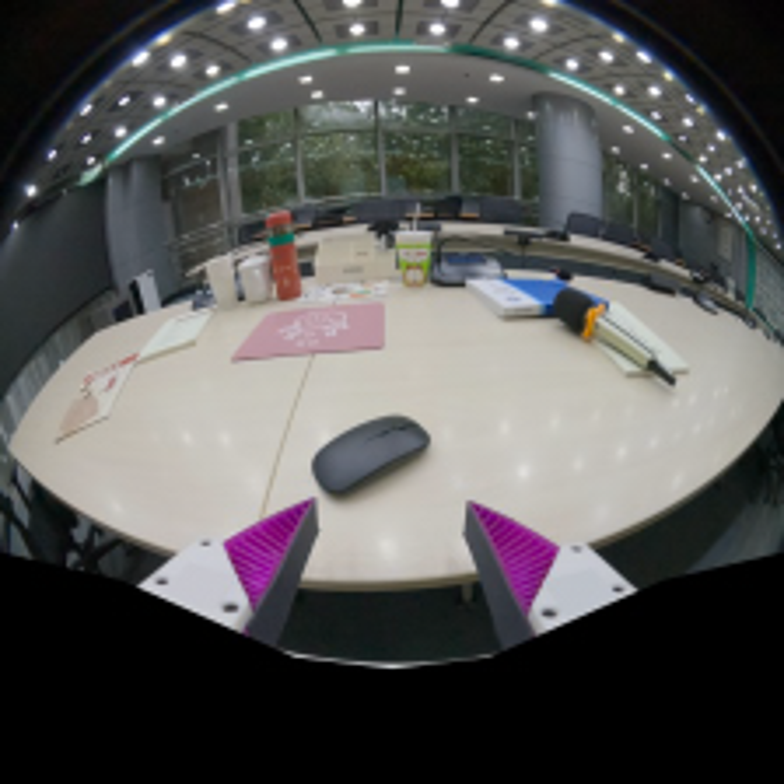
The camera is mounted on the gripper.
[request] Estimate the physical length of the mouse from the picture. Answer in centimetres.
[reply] close to 10.6 centimeters
